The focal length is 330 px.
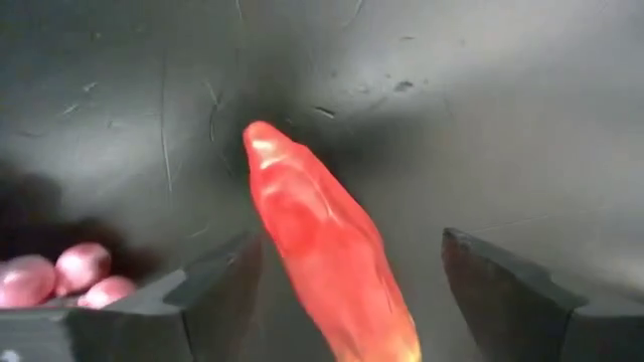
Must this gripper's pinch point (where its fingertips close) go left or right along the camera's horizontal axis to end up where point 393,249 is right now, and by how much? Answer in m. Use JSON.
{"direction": "right", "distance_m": 0.023}

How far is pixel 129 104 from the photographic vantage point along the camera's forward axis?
12.3cm

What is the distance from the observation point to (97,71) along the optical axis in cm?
11.8

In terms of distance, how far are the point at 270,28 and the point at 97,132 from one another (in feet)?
0.26

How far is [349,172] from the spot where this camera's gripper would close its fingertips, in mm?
40

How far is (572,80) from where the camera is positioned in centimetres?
13.6

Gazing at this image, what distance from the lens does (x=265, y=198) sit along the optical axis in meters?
0.12

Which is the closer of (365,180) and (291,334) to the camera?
(365,180)

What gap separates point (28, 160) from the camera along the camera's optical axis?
0.414 feet

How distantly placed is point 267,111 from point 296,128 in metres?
0.01

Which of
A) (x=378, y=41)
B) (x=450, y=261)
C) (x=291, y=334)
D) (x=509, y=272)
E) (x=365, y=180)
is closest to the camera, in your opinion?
(x=509, y=272)

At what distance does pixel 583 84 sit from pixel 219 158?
0.16 m

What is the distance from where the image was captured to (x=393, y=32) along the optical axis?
4.84 inches

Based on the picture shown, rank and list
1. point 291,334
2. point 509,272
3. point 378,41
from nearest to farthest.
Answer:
1. point 509,272
2. point 378,41
3. point 291,334

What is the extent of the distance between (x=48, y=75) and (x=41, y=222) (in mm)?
62

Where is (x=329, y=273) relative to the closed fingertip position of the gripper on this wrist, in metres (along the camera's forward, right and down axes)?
(0.009, -0.008, 0.013)

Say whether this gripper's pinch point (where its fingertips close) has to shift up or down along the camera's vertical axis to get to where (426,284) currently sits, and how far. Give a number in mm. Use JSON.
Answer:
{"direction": "down", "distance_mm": 33}

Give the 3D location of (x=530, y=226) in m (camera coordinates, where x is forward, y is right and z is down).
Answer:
(0.161, 0.102, 0.021)

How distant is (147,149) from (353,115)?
0.08 m

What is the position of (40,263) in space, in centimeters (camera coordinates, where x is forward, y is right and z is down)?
(12.1, -10.6, 3.0)

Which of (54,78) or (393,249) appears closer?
(54,78)

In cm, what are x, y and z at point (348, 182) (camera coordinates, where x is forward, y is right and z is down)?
(14.3, 1.0, -0.1)

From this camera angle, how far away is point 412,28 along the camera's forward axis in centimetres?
12.3

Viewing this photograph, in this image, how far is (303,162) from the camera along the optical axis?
113 millimetres

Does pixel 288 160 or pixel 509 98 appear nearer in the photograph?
pixel 288 160

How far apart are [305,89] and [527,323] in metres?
0.10

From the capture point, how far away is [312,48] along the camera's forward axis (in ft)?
0.40
